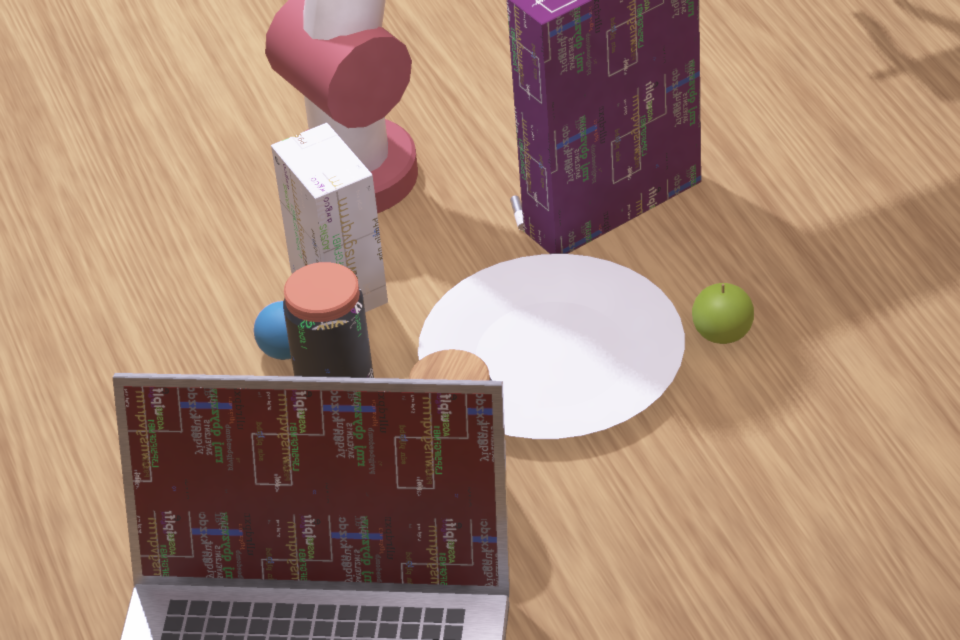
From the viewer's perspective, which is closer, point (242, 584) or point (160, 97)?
point (242, 584)

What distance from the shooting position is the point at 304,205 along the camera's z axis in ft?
8.13

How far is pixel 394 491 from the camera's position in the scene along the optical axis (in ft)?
7.34

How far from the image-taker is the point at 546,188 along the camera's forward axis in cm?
254.6

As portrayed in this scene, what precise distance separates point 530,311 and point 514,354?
2.44 inches

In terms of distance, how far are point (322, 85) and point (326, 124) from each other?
0.169 feet

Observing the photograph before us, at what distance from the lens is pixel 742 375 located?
96.99 inches

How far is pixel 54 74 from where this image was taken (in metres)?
2.88

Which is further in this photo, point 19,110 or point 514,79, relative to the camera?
point 19,110

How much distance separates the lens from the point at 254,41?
2.90 meters

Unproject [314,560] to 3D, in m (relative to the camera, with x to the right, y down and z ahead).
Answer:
(-0.145, 0.211, 2.274)

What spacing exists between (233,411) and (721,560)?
453 millimetres

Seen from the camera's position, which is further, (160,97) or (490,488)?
(160,97)

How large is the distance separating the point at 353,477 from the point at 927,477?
529 mm

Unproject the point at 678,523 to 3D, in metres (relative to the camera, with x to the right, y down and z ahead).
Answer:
(0.179, 0.183, 2.332)

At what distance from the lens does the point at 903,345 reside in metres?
2.48

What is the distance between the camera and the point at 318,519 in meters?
2.26
